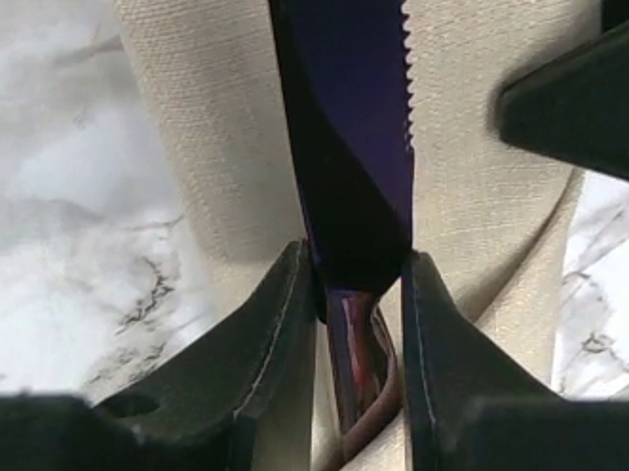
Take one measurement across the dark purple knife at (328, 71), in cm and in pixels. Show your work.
Physical span ≈ 1.7 cm
Edges: (283, 79), (405, 60)
Apparent span = sqrt((405 - 283)^2 + (79 - 60)^2) = 123 px
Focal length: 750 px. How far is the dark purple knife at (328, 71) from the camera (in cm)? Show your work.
Depth = focal length * physical span / apparent span = 750 * 1.7 / 123 = 10.4 cm
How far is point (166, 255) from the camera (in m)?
0.169
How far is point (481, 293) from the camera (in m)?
0.177
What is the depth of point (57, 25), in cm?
13.5
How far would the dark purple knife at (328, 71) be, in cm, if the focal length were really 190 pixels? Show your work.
Depth = focal length * physical span / apparent span = 190 * 1.7 / 123 = 2.6 cm
